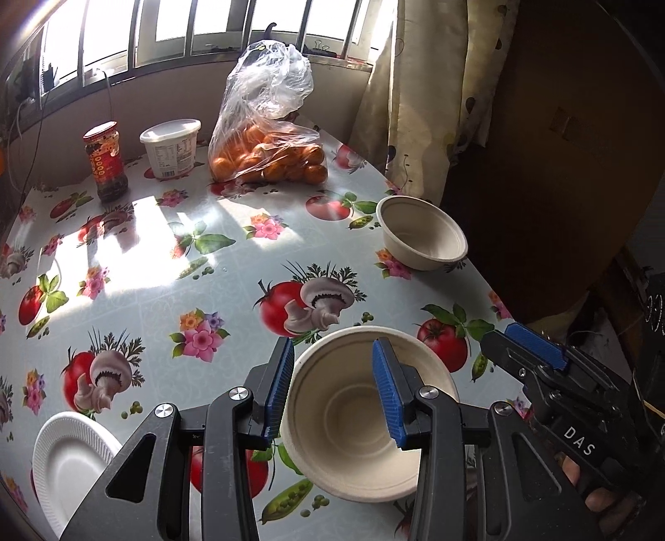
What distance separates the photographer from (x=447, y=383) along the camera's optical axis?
0.554 ft

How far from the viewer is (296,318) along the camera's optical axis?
24.8 centimetres

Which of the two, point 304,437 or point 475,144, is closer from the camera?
point 304,437

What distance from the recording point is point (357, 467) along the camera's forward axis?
0.498 ft

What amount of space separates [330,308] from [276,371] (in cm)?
17.2

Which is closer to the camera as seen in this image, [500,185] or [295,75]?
[295,75]

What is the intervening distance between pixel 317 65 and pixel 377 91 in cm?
17.9

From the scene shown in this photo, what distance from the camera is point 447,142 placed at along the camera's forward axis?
467mm

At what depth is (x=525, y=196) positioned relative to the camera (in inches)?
26.67

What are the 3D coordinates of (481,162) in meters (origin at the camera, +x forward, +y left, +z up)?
(0.780, -0.581, 0.446)

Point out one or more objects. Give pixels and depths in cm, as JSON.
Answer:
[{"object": "tablecloth", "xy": [233, 270], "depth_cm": 27.0}]

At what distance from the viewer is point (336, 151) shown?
476mm

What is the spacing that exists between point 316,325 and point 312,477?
0.484ft

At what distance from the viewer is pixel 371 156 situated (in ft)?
2.308

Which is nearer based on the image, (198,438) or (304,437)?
(198,438)

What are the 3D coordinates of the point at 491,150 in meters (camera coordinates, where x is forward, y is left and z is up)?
(0.724, -0.604, 0.478)

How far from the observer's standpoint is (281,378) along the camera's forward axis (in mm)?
91

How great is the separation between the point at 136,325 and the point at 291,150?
0.331 m
